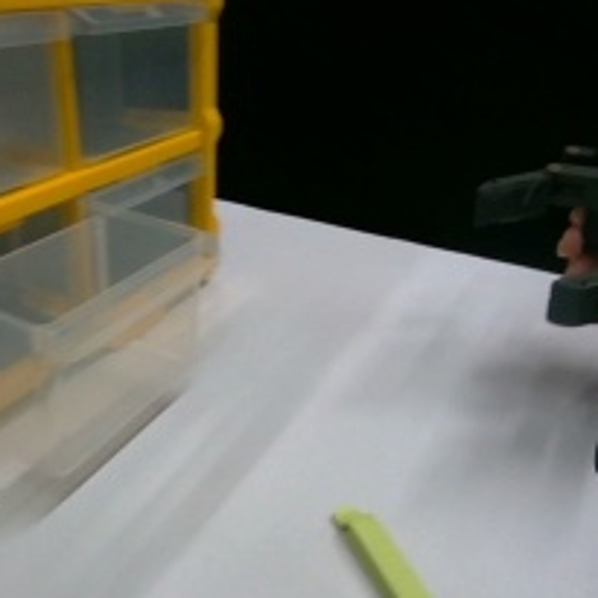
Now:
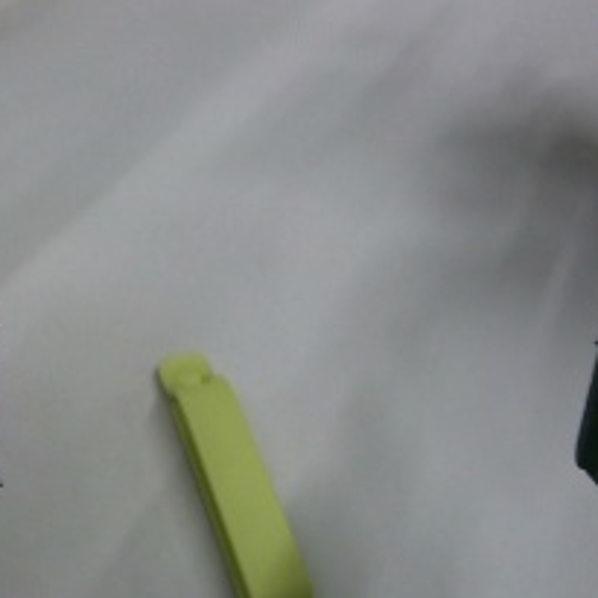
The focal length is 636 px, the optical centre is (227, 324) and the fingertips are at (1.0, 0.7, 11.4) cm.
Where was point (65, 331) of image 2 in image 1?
[278, 502]
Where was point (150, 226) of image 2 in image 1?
[312, 442]
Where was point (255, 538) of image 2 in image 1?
[403, 581]
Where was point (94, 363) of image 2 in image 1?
[298, 516]
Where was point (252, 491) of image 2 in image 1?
[398, 564]
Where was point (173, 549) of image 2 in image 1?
out of view
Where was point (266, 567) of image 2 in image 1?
[412, 594]
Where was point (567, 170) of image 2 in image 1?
[550, 386]
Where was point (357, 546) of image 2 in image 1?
[460, 594]
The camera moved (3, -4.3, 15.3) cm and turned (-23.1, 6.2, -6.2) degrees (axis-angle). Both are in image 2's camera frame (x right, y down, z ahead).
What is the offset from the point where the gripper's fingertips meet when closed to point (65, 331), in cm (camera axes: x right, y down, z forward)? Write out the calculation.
Same point in image 1: (278, 502)
Lens distortion: small
Corrected for the turn = (278, 502) rotated by (23.1, -6.2, 6.2) degrees = (203, 241)
Disparity in x = 203 - 65 = 138 px
Pixels from centre = 203 - 227 = -24 px
Depth = (focal length * move right - pixels from centre * move ahead) / disparity = (636 * 3 - (-24) * 15.3) / 138 = (1908 - (-367.2)) / 138 = 2275.2 / 138 = 16.5 cm
Right of the camera = (x - centre x) * depth / focal length = (65 - 227) * 16.5 / 636 = -4.2 cm
Down from the camera = (y - centre y) * depth / focal length = (331 - 324) * 16.5 / 636 = 0.2 cm
Offset = (right, down, depth) - fingertips = (-4.2, 0.2, 16.5) - (1.0, 0.7, 11.4) = (-5.2, -0.5, 5.1) cm
Between the fingers? no
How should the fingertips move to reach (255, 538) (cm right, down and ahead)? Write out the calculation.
Same point in image 1: (403, 581)
Lens distortion: small
Corrected for the turn = (403, 581) rotated by (23.1, -6.2, 6.2) degrees = (307, 322)
Disparity in y = 322 - 538 = -216 px
Pixels from centre = 322 - 324 = -2 px
Depth = (focal length * move down - pixels from centre * move ahead) / disparity = (636 * (-4.3) - (-2) * 15.3) / (-216) = (-2734.8 - (-30.6)) / (-216) = -2704.2 / (-216) = 12.5 cm
Right of the camera = (x - centre x) * depth / focal length = (255 - 227) * 12.5 / 636 = 0.6 cm
Down from the camera = (y - centre y) * depth / focal length = (538 - 324) * 12.5 / 636 = 4.2 cm
Offset = (right, down, depth) - fingertips = (0.6, 4.2, 12.5) - (1.0, 0.7, 11.4) = (-0.4, 3.5, 1.1) cm
Between the fingers? no
